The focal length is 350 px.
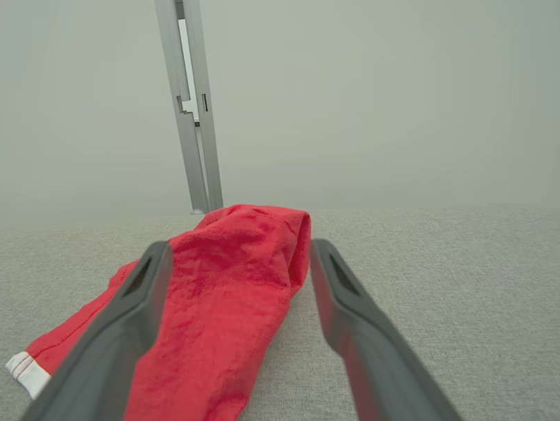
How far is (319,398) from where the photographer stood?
230 millimetres

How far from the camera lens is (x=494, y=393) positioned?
9.23 inches

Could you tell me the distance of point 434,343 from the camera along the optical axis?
0.887 feet

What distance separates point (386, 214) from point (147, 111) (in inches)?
20.94

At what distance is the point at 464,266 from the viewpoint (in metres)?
0.359

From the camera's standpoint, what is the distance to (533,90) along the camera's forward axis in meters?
0.713

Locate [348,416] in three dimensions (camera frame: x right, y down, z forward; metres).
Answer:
(0.043, 0.129, 0.220)

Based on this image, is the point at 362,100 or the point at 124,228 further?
the point at 362,100

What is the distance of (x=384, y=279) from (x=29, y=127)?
0.810 metres

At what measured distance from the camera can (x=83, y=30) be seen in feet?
2.124

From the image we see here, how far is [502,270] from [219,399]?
294 millimetres

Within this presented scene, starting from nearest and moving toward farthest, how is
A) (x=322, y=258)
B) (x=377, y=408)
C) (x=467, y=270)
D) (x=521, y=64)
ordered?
(x=377, y=408) → (x=322, y=258) → (x=467, y=270) → (x=521, y=64)

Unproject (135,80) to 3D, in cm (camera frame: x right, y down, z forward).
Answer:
(-29.7, -27.0, 69.0)

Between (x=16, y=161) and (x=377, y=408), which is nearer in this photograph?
(x=377, y=408)

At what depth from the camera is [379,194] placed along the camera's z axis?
0.798m

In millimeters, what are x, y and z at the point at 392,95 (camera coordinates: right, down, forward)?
(214, -220, 712)

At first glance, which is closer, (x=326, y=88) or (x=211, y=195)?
(x=326, y=88)

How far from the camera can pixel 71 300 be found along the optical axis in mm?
311

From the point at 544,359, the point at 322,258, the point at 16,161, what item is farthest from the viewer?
the point at 16,161

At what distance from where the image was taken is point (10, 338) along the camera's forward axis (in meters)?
0.268

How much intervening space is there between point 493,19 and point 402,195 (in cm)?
34.9

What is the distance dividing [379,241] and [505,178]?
528mm

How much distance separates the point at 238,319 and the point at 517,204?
1.465 ft
